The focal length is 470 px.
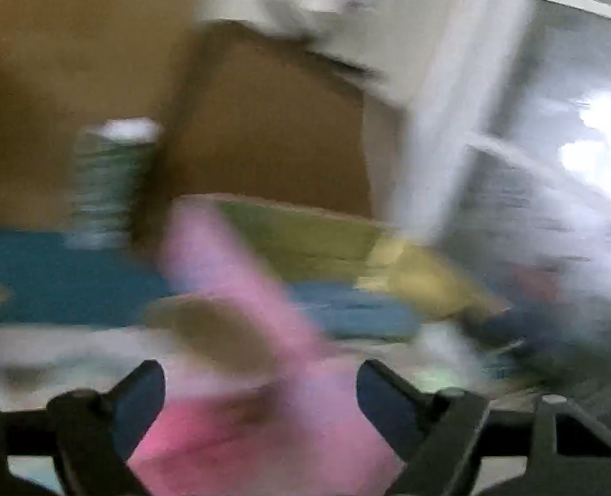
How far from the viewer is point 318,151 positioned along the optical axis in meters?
0.576

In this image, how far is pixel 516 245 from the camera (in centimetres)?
63.0

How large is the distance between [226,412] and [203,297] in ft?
0.264

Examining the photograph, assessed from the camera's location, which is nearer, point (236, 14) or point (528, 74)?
point (236, 14)

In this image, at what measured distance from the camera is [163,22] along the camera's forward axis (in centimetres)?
41.8

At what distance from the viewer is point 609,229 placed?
1.702 ft

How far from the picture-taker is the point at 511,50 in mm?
629

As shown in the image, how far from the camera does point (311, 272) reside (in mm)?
558

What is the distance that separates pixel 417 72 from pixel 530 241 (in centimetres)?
30.6

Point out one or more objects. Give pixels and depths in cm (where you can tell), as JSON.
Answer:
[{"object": "striped tube", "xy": [113, 182], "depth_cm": 40.7}, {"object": "pink cloth", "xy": [223, 448]}, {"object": "teal mat", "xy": [7, 269], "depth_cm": 31.7}]

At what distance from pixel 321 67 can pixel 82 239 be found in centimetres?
34.3

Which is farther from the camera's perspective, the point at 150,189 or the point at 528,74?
the point at 528,74

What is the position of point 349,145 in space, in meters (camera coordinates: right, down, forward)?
(0.059, -0.135, 0.598)

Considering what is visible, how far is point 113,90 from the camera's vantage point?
425 mm

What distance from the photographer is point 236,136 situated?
0.514 m

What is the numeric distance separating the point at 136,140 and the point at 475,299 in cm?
40.4

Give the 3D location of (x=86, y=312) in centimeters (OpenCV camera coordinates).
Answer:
(-16.2, 4.8, 31.5)

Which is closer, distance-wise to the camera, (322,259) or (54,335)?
(54,335)
